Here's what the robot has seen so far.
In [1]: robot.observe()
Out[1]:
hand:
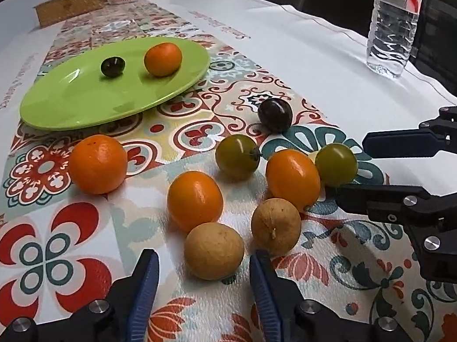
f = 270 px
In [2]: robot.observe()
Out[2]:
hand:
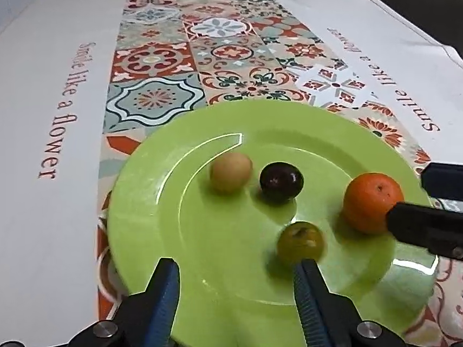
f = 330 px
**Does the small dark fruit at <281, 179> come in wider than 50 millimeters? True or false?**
False.

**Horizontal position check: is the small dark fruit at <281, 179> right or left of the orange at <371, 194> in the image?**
left

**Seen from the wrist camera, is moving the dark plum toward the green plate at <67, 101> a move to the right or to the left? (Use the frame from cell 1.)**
left

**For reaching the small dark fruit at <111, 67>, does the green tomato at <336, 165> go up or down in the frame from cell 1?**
up

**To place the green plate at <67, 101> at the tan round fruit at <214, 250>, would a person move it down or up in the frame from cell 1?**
down

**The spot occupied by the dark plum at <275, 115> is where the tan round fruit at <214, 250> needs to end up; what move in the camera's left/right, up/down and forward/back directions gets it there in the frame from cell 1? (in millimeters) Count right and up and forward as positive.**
+49, +82, +74

